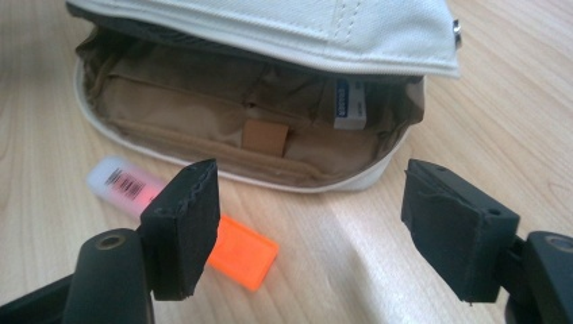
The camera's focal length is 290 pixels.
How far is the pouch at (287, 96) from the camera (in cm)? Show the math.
True size ≈ 22.3 cm
Edge pixels: (79, 96), (423, 96)
Size in pixels = 423 − 79 = 344 px
Distance = focal length × true size / size in pixels = 290 × 22.3 / 344 = 18.8 cm
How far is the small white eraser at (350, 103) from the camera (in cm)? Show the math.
True size ≈ 1.7 cm
Edge pixels: (335, 103), (364, 103)
Size in pixels = 364 − 335 = 29 px
Distance = focal length × true size / size in pixels = 290 × 1.7 / 29 = 17.0 cm
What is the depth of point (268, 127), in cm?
17.4
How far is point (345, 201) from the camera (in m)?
0.166
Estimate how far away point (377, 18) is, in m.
0.108
